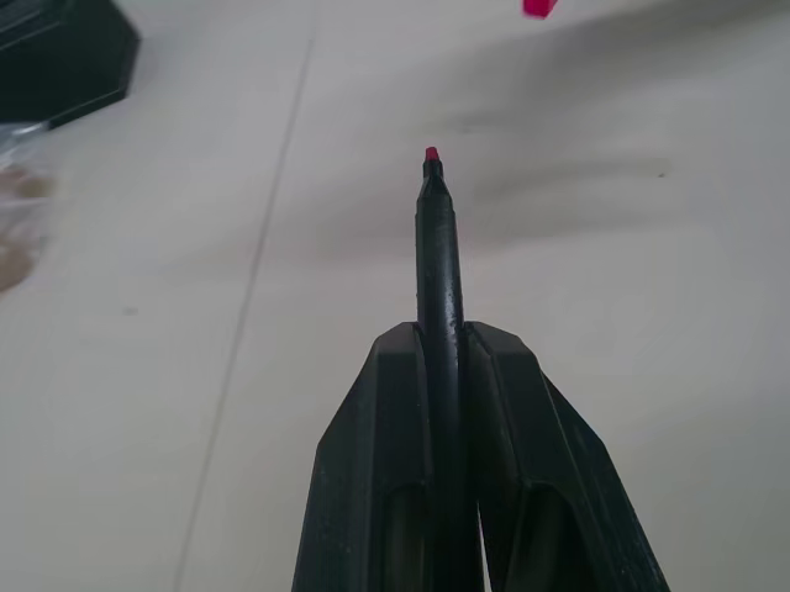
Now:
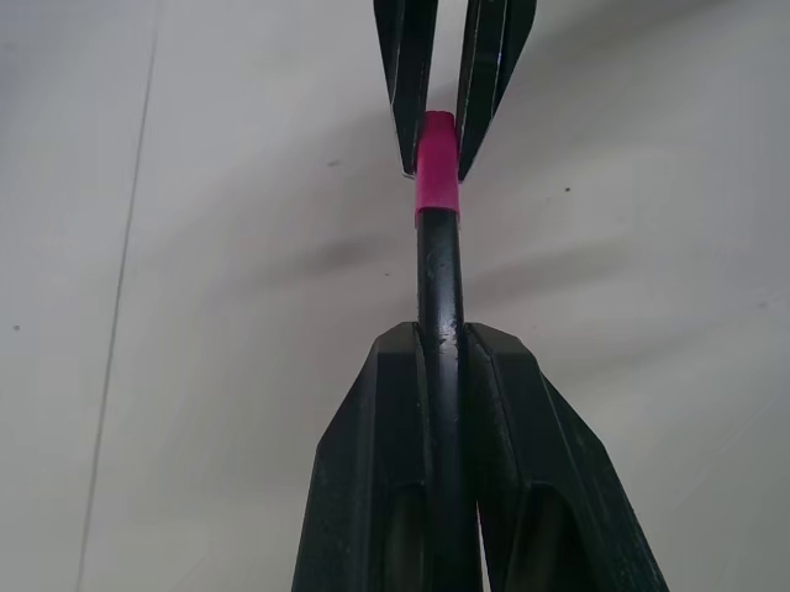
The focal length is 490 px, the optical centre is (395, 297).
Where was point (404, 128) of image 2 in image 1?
moved
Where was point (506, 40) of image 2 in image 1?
moved
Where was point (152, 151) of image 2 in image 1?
[301, 77]
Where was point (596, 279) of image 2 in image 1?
[662, 213]
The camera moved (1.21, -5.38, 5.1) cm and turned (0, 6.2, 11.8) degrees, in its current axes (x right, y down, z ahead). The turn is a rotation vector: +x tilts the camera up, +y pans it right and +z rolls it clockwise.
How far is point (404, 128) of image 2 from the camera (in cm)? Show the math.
Same point in image 1: it moved, so can't triangulate
Depth by eye ≈ 11.6 cm
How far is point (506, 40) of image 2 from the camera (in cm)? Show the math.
Same point in image 1: it moved, so can't triangulate
Depth by eye ≈ 10.9 cm
